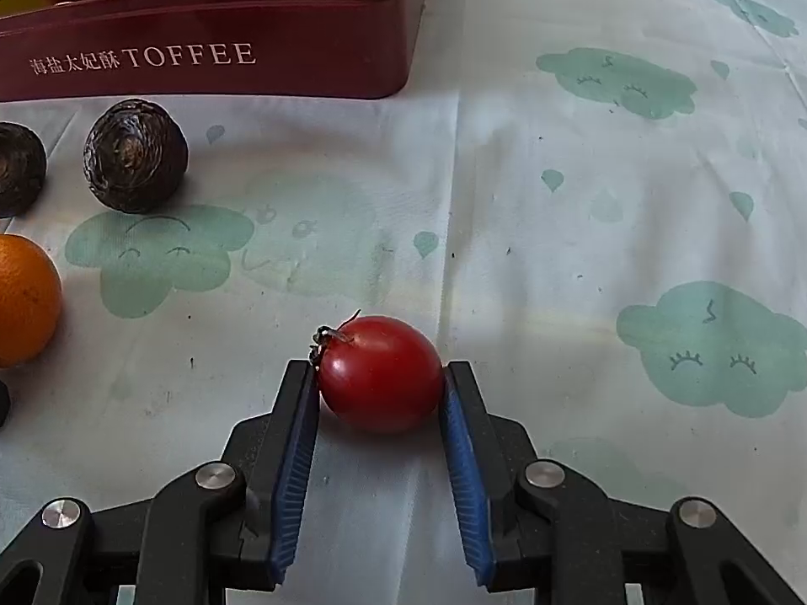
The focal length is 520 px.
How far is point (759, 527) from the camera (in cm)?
9.6
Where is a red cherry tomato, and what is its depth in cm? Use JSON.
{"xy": [380, 386], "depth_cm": 10.7}
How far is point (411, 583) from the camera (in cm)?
10.0
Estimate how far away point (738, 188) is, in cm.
16.1
